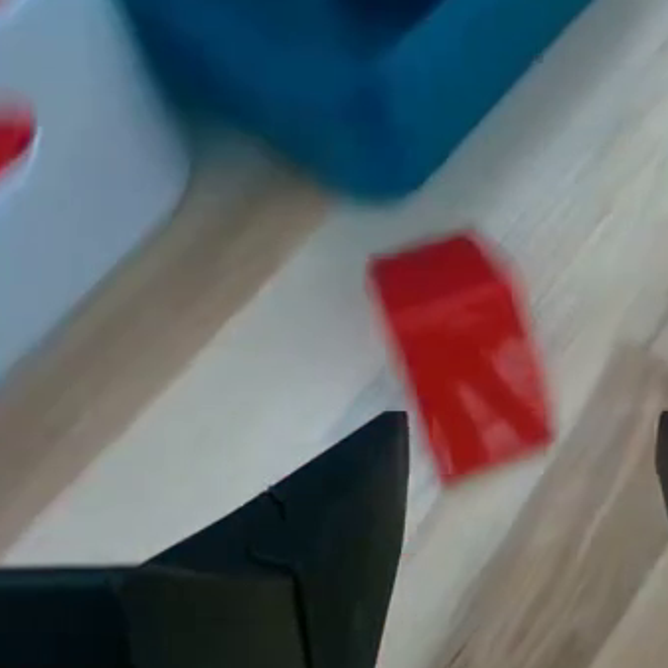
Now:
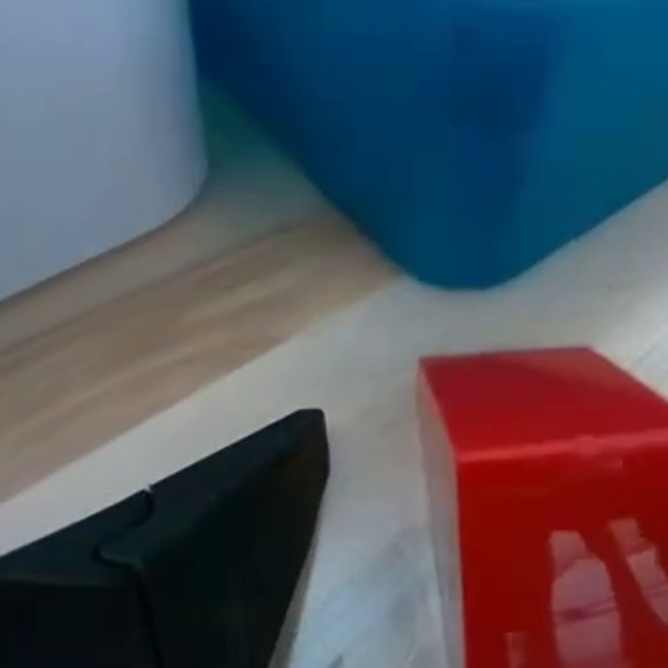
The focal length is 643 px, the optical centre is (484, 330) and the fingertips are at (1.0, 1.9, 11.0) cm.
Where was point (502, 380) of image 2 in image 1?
[417, 270]
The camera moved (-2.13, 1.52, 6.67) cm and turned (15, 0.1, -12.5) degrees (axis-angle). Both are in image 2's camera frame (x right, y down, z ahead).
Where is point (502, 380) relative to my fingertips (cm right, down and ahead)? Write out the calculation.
Same point in image 1: (417, 270)
Lens distortion: small
With the camera's turn undone = (417, 270) rotated by (-15, -0.1, 12.5) degrees = (412, 425)
Disparity in x = 412 - 502 = -90 px
Pixels from centre = 412 - 484 = -72 px
Depth = (focal length * move right - pixels from centre * move ahead) / disparity = (643 * (-2.13) - (-72) * 6.67) / (-90) = (-1369.59 - (-480.24)) / (-90) = -889.35 / (-90) = 9.9 cm
Right of the camera = (x - centre x) * depth / focal length = (502 - 484) * 9.9 / 643 = 0.3 cm
Down from the camera = (y - centre y) * depth / focal length = (380 - 330) * 9.9 / 643 = 0.8 cm
Offset = (right, down, depth) - fingertips = (0.3, 0.8, 9.9) - (1.0, 1.9, 11.0) = (-0.7, -1.1, -1.1) cm
Between the fingers? maybe
